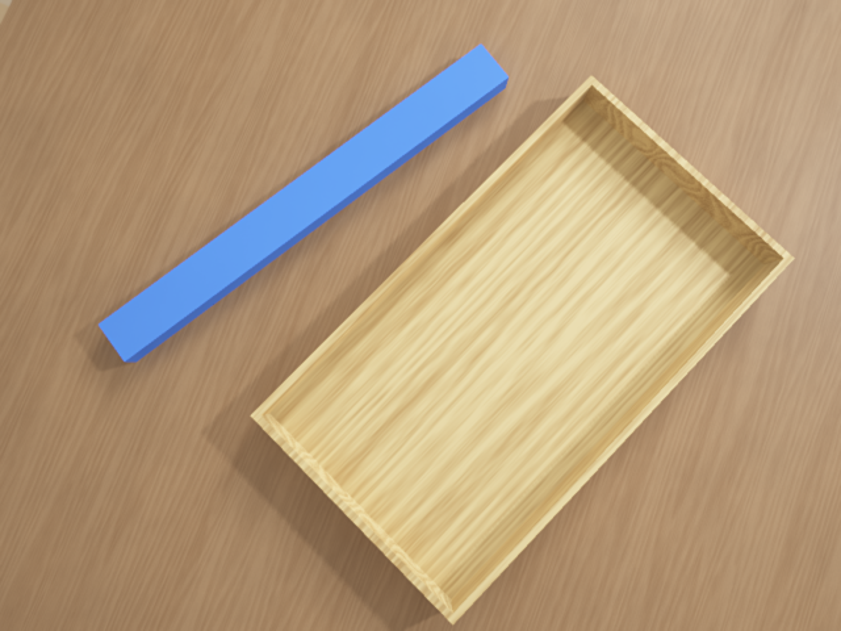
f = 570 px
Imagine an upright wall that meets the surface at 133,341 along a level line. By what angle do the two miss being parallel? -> 90°
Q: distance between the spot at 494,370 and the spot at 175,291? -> 15.9 cm
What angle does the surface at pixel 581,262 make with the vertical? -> 90°
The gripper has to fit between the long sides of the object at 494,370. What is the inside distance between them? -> 12.2 cm
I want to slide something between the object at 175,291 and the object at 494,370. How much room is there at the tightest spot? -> 3.0 cm
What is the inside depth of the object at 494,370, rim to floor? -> 1.6 cm
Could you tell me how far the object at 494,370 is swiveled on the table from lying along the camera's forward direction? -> 47°
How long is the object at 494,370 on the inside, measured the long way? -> 22.2 cm
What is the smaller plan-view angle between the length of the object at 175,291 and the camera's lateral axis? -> 38°
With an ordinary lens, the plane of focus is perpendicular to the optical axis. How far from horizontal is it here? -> 6°
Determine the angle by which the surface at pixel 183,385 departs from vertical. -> 90°
